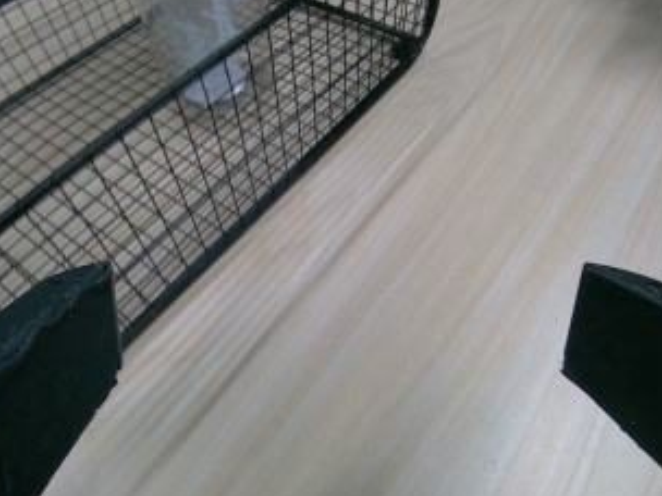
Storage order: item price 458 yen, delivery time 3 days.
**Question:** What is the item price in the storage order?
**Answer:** 458 yen

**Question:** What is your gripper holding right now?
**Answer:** Nothing, it is open and empty.

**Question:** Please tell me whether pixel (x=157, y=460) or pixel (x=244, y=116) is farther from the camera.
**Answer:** Pixel (x=244, y=116) lies farther out.

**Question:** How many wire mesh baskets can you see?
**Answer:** There is one wire mesh basket.

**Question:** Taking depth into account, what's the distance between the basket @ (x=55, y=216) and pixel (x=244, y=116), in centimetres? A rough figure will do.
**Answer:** I get 13 cm.

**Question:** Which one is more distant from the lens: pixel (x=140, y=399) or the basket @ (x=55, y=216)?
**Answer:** The basket @ (x=55, y=216).

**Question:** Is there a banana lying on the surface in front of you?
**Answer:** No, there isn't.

